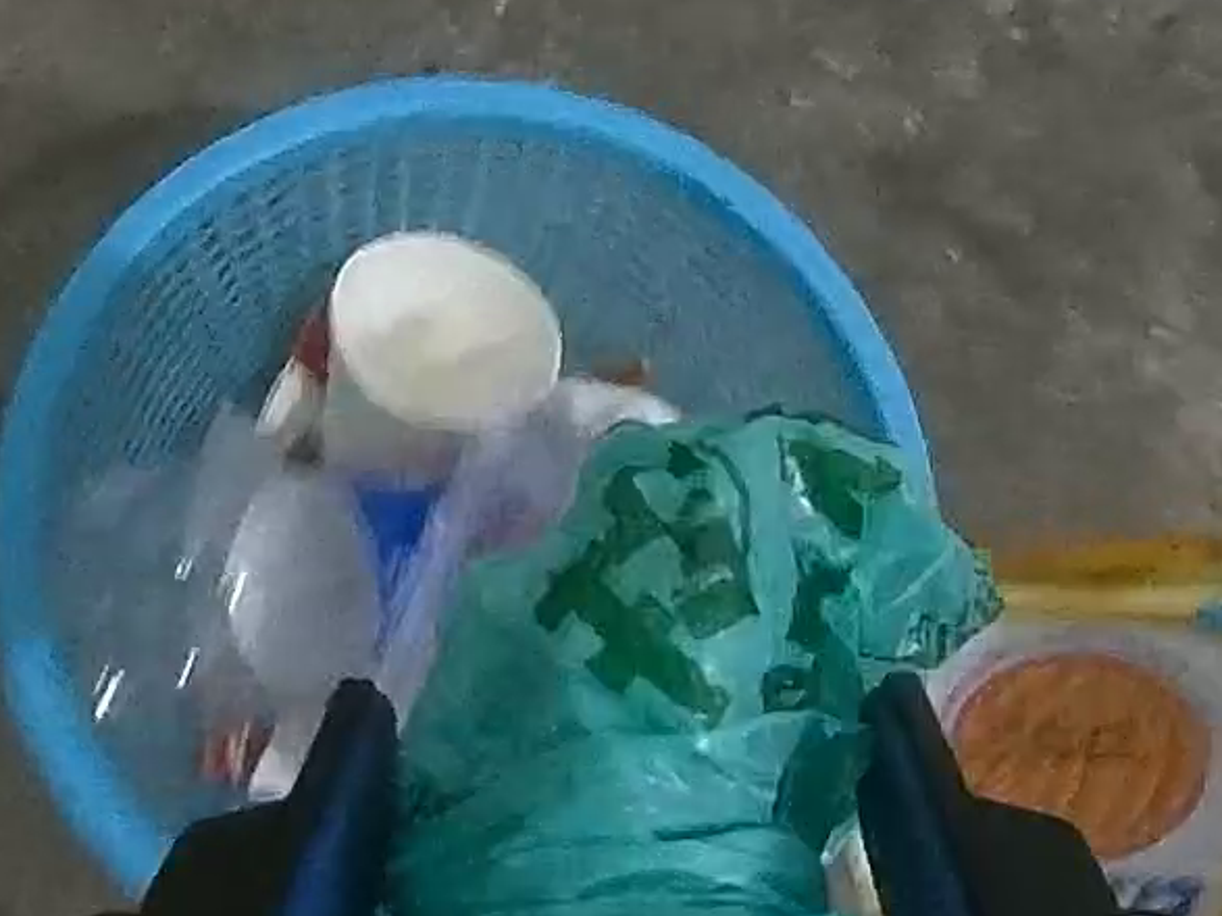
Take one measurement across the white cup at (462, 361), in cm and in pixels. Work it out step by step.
Actual size: about 6.9 cm
Edges: (332, 354), (561, 367)
Size in pixels = sqrt((561 - 332)^2 + (367 - 354)^2) = 229 px
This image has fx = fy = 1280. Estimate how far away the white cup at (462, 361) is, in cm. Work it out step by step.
Depth = focal length * actual size / size in pixels = 1280 * 6.9 / 229 = 38.6 cm
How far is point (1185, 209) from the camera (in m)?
0.655
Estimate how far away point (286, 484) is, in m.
0.336
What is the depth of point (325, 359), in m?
0.365
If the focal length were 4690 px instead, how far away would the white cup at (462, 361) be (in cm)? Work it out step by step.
Depth = focal length * actual size / size in pixels = 4690 * 6.9 / 229 = 141.3 cm
